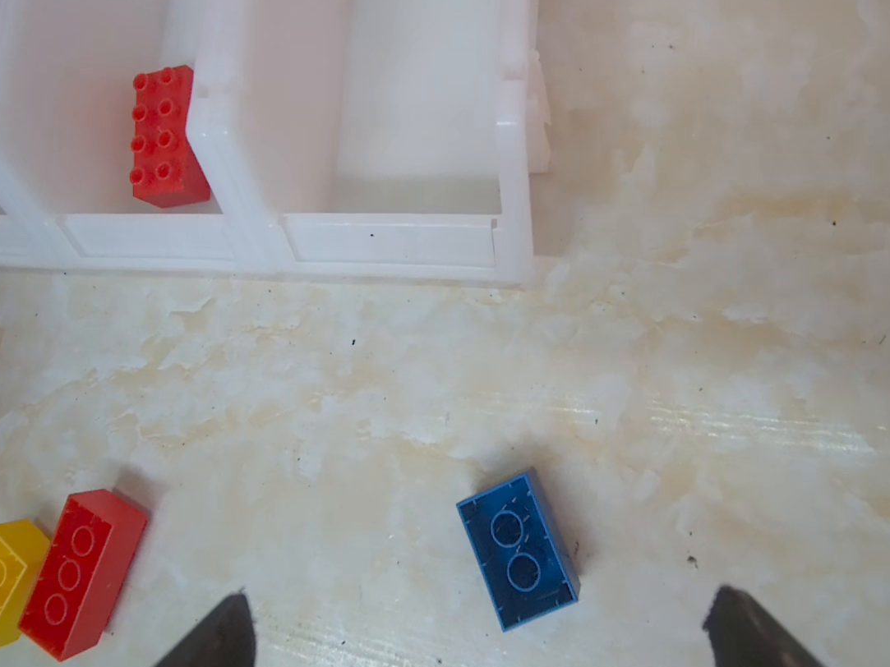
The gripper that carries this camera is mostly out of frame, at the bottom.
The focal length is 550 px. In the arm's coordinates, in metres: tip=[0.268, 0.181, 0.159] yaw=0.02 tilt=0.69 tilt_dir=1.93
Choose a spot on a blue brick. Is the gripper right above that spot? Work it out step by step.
Blue brick: at (518, 551)
Going straight down, the gripper lands at: (564, 500)
Error right in the image: about -0.016 m
Error up in the image: about -0.016 m
Image right, in the arm's axes = (cos(yaw), sin(yaw)) = (cos(0.02), sin(0.02)) = (1.000, 0.020)
Image up, in the arm's axes = (-sin(yaw), cos(yaw)) = (-0.020, 1.000)
Move = error right * image right + error up * image up = -0.016 * (1.000, 0.020) + (-0.016) * (-0.020, 1.000) = (-0.016, -0.016) m
Target = tip + move = (0.268, 0.181) + (-0.016, -0.016) = (0.252, 0.165) m
Length of the move = sqrt((-0.016)^2 + (-0.016)^2) = 0.023 m
Lined up (within 0.02 m)? 0.023 >= 0.02, so no
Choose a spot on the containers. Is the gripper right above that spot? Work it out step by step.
Containers: at (385, 247)
Going straight down, the gripper lands at: (564, 500)
Error right in the image: about -0.066 m
Error up in the image: about 0.097 m
Image right, in the arm's axes = (cos(yaw), sin(yaw)) = (cos(0.02), sin(0.02)) = (1.000, 0.020)
Image up, in the arm's axes = (-sin(yaw), cos(yaw)) = (-0.020, 1.000)
Move = error right * image right + error up * image up = -0.066 * (1.000, 0.020) + 0.097 * (-0.020, 1.000) = (-0.068, 0.096) m
Target = tip + move = (0.268, 0.181) + (-0.068, 0.096) = (0.200, 0.277) m
Length of the move = sqrt((-0.068)^2 + 0.096^2) = 0.118 m
Lined up (within 0.02 m)? 0.118 >= 0.02, so no
